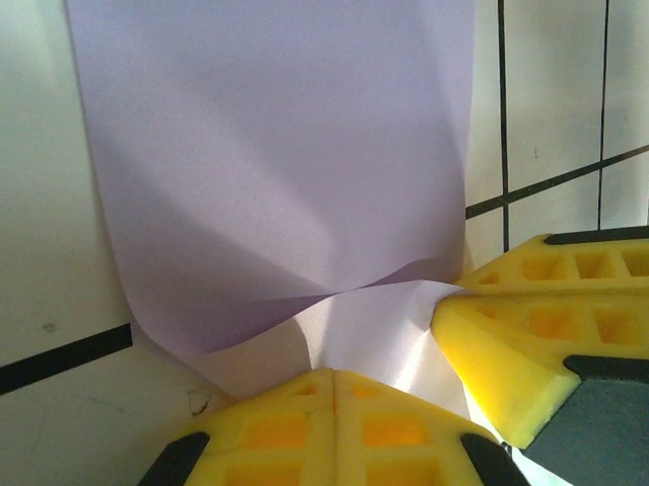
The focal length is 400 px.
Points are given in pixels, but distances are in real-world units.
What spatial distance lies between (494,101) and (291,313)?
98 mm

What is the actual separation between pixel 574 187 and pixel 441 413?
15.6 cm

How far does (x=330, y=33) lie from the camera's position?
85mm

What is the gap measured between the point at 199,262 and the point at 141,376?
2.1cm

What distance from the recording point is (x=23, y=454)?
0.06 meters

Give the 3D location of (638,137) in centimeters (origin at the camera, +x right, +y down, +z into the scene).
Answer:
(19.0, -6.5, 23.8)

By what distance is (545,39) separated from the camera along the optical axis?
0.15 m

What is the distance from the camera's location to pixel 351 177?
0.307 feet

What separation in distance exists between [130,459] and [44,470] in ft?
0.04

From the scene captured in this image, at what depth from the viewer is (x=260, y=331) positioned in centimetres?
8.2

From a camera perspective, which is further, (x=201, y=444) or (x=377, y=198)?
(x=377, y=198)

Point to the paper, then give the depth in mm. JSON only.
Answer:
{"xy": [283, 152], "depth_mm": 81}

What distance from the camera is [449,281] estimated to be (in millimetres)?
124

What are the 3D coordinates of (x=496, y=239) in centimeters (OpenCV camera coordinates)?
(6.1, -0.2, 14.1)

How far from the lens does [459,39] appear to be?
11.5cm

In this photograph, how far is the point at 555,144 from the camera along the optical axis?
0.16 metres

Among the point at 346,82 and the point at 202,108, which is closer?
the point at 202,108

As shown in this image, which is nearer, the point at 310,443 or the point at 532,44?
the point at 310,443
